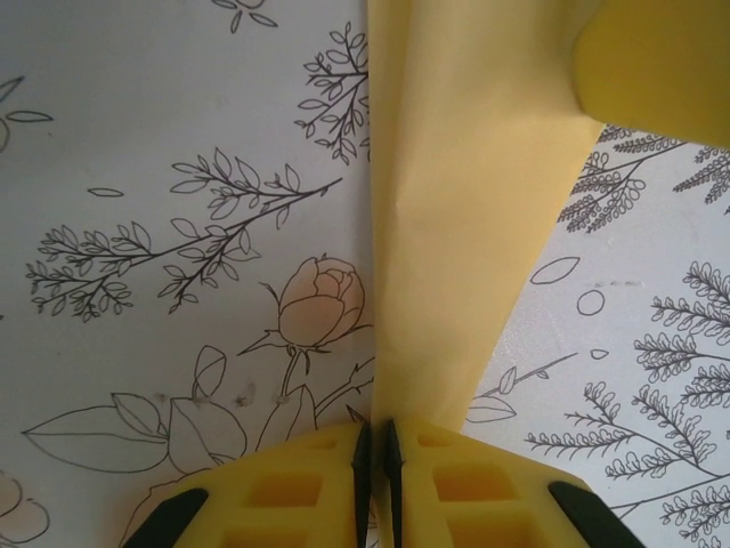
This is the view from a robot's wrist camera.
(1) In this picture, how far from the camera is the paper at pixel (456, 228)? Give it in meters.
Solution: Close to 0.086m.
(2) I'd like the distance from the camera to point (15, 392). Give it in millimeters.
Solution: Depth: 82mm.
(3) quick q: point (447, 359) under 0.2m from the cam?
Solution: Yes.
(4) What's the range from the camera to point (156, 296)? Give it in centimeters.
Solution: Close to 8.3cm.
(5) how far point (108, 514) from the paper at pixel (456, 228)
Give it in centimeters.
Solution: Best guess: 9.0cm.
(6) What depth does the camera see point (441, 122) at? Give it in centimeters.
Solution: Approximately 8.2cm.
